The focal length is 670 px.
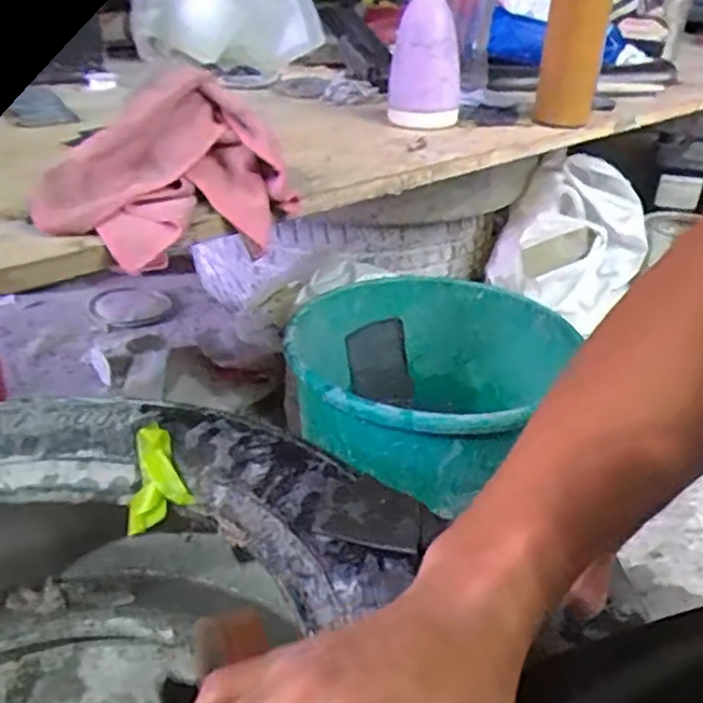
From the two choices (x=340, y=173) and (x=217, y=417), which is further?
(x=340, y=173)

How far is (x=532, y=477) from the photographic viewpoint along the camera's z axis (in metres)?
0.307

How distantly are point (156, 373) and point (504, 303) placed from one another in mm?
528

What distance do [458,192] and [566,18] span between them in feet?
0.999

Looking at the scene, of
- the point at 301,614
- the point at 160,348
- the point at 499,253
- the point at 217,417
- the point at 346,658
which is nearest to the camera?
the point at 346,658

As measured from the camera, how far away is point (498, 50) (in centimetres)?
101.8

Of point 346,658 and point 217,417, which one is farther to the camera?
point 217,417

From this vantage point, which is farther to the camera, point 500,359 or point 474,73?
point 474,73

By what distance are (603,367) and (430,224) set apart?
30.63 inches

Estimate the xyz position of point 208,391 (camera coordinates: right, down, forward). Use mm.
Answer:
(-215, 61, 1008)

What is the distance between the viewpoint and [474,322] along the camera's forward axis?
744mm

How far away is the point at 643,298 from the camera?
34.0 cm

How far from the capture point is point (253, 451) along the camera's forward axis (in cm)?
51.8

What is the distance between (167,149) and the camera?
533 millimetres

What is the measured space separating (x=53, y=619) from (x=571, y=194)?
3.040ft

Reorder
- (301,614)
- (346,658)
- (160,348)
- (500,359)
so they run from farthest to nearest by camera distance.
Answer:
(160,348) > (500,359) > (301,614) > (346,658)

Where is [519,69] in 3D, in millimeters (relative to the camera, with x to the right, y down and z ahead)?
(251, -423, 1005)

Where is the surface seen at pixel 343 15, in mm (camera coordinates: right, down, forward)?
(-20, -827, 1650)

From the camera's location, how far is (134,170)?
1.728ft

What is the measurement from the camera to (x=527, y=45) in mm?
1039

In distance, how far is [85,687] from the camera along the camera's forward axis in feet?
1.926

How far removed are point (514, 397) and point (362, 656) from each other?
1.753 ft

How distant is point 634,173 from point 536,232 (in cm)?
67.7
